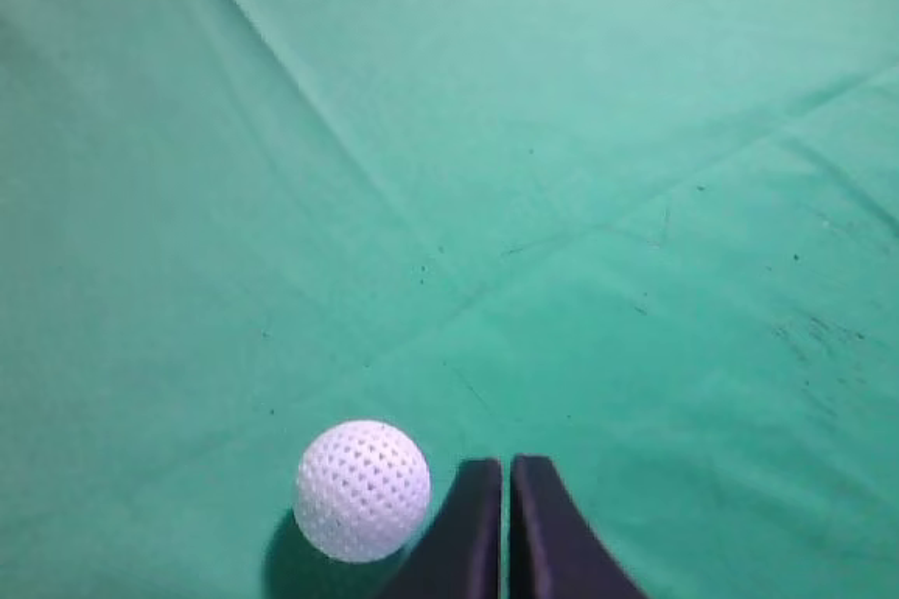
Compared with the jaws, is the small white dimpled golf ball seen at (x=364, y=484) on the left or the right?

Hmm, left.

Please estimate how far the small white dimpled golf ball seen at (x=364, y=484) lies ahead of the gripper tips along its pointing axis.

About 80 millimeters, forward only.

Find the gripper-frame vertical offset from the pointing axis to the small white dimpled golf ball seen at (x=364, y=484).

Move 47 millimeters down.

